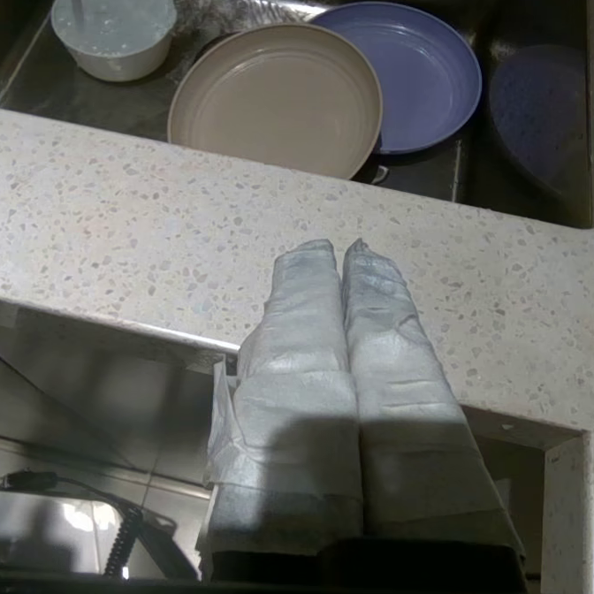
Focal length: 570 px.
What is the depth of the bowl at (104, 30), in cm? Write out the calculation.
Real size ≈ 11.2 cm
Edge pixels: (53, 30), (172, 30)
Apparent size = 172 − 53 = 119 px
Depth = focal length × real size ÷ apparent size = 570 × 11.2 ÷ 119 = 53.6 cm
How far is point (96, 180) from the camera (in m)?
0.264
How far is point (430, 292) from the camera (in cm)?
24.8
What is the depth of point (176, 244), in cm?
25.1
